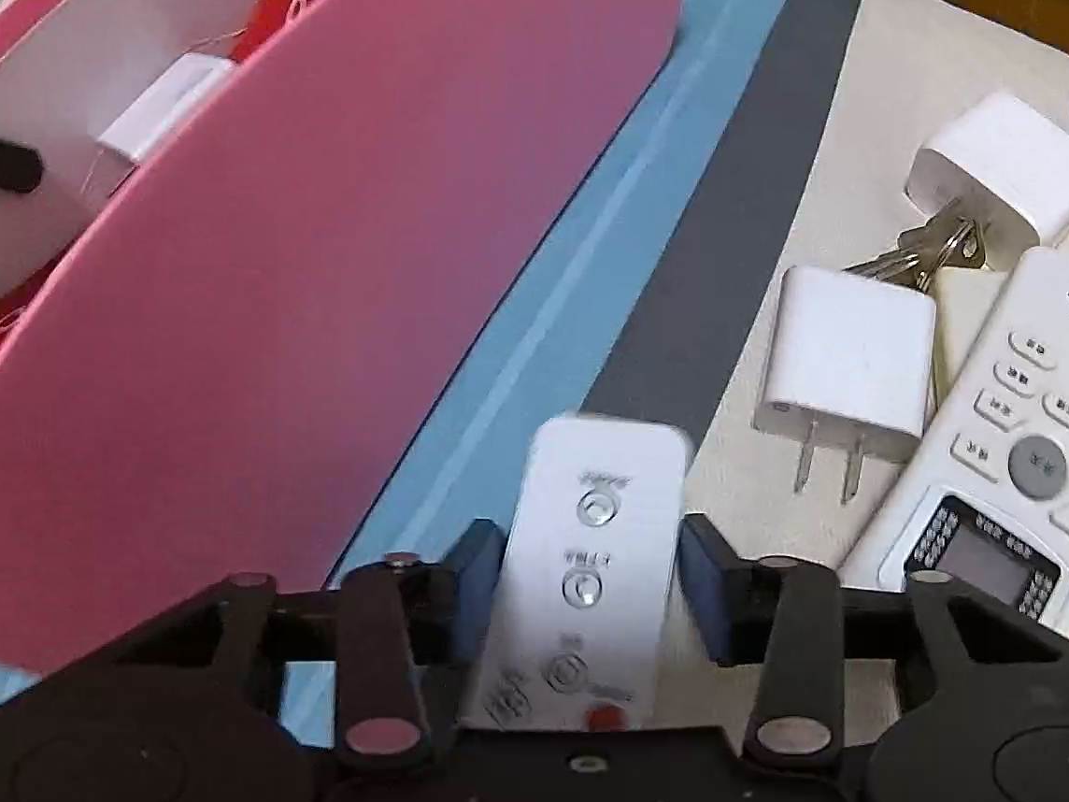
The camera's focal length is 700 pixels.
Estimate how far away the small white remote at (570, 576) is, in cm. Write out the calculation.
Actual size ≈ 3.2 cm
Edges: (502, 566), (671, 591)
Apparent size = sqrt((671 - 502)^2 + (591 - 566)^2) = 171 px
Distance = focal length * actual size / apparent size = 700 * 3.2 / 171 = 13.1 cm
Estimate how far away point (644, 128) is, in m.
0.235
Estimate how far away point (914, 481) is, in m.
0.143
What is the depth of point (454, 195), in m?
0.158
